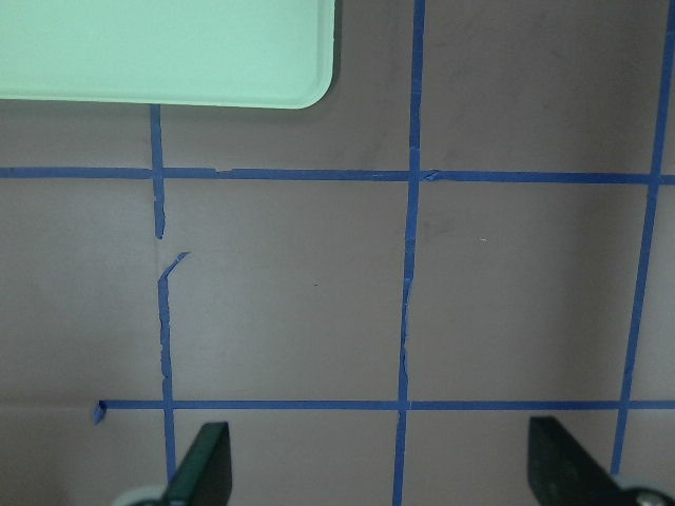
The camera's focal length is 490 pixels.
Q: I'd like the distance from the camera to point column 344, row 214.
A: around 48 cm
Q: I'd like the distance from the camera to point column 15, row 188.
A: around 46 cm
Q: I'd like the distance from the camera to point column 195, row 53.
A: around 44 cm
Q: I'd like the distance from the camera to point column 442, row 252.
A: around 49 cm
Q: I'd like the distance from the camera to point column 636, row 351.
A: around 51 cm
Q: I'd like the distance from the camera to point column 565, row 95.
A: around 46 cm
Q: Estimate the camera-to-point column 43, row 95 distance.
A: around 45 cm
